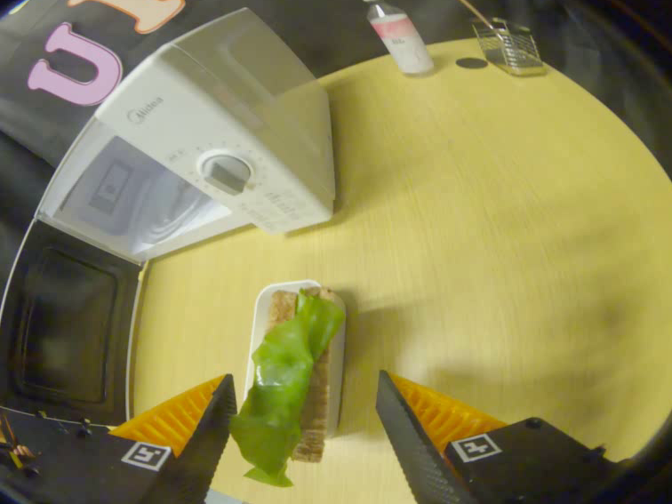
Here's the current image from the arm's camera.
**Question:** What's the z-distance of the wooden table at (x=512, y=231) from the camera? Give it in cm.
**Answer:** Roughly 21.3 centimetres.

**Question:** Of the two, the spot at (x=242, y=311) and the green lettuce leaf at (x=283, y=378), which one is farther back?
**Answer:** The farther one is the spot at (x=242, y=311).

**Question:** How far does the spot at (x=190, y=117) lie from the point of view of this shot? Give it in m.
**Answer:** Close to 0.156 metres.

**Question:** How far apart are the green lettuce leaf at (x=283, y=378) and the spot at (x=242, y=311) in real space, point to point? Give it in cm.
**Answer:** Straight line: 20.5 centimetres.

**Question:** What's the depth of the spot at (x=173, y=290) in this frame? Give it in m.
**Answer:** Around 0.401 metres.

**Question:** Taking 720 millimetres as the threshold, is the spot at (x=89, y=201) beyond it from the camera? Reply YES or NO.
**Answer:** NO.

